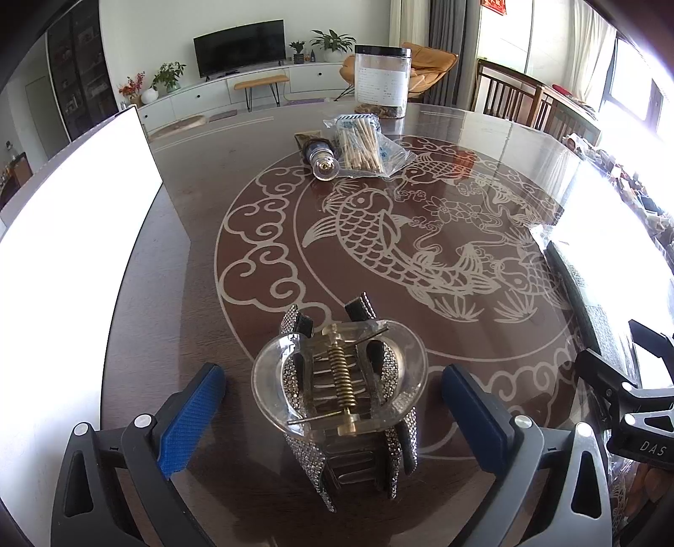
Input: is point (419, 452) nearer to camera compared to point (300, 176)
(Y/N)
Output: Y
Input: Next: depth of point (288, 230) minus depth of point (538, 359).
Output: 5.8 centimetres
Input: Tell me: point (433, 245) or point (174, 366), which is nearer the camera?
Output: point (174, 366)
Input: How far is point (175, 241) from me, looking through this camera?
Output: 17.1 centimetres
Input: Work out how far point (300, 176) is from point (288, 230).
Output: 7.5 centimetres
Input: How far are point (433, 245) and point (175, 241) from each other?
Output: 18.9 centimetres
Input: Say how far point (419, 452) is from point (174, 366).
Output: 12.8 centimetres
